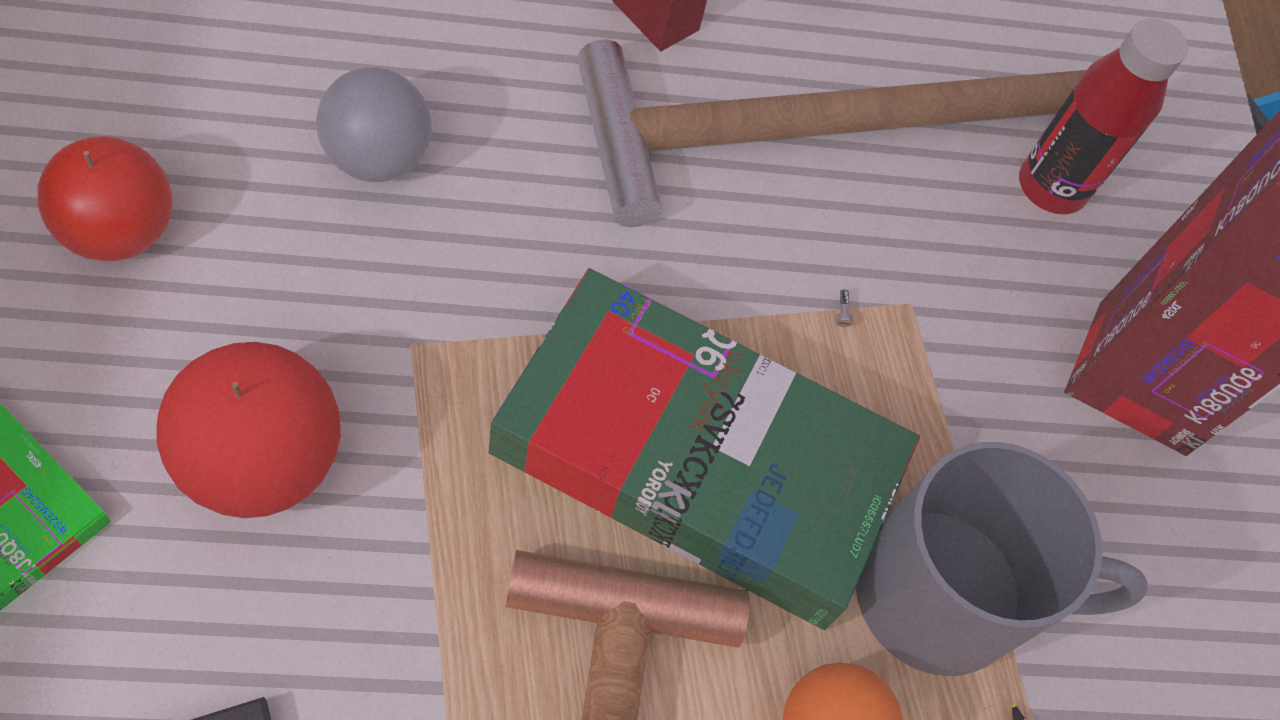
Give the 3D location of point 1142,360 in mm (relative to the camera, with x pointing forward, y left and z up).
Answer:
(635, -252, 0)

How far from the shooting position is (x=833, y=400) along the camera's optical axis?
2.038 ft

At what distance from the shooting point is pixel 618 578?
22.84 inches

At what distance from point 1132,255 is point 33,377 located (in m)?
0.597

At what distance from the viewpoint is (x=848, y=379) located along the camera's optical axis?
26.49 inches

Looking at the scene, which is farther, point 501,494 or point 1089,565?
point 501,494

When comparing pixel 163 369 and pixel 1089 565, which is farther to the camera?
pixel 163 369

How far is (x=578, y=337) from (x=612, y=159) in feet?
0.402

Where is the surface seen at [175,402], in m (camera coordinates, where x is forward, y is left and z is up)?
(0.548, 0.201, -0.018)

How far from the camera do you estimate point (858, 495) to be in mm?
600

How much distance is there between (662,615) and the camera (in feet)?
1.892

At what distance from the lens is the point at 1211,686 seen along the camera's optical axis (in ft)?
2.043

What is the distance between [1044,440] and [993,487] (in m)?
0.088

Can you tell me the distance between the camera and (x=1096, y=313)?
711 mm

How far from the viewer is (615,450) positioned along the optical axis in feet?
1.948

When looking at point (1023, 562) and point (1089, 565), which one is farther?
point (1023, 562)

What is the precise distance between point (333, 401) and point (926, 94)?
0.387 meters
